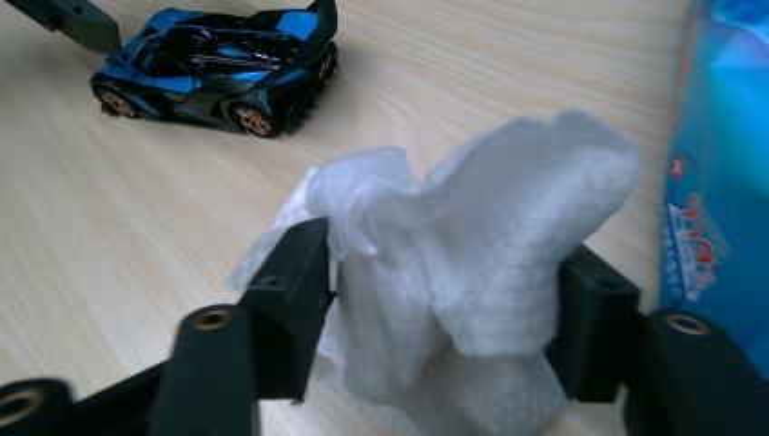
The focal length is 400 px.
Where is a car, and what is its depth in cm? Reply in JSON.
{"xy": [218, 64], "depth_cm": 18.7}
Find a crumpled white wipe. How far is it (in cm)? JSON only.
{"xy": [488, 209], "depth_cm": 8.8}
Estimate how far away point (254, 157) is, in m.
0.185
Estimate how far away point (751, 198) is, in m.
0.085
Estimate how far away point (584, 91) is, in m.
0.171
